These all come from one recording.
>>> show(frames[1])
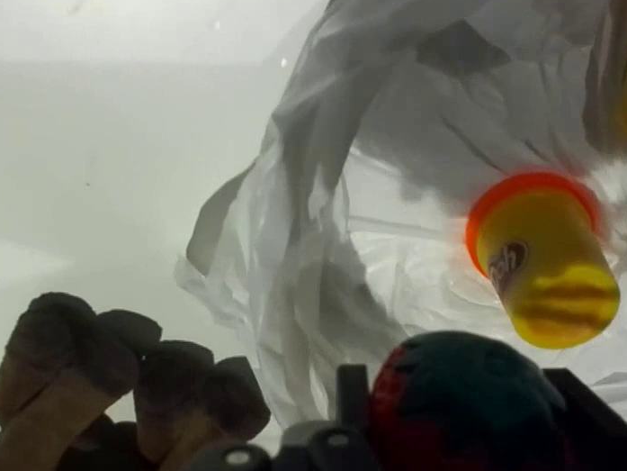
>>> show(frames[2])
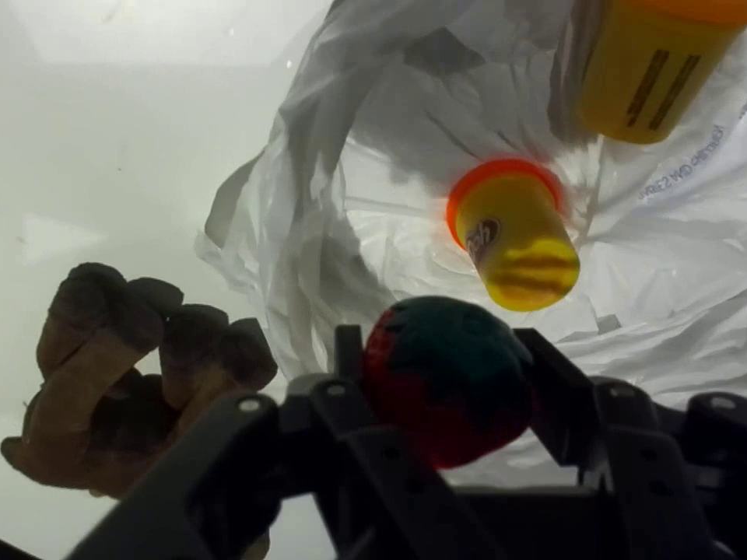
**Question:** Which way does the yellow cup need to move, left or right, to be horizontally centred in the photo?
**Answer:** Left

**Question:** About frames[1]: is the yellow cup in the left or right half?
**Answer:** Right

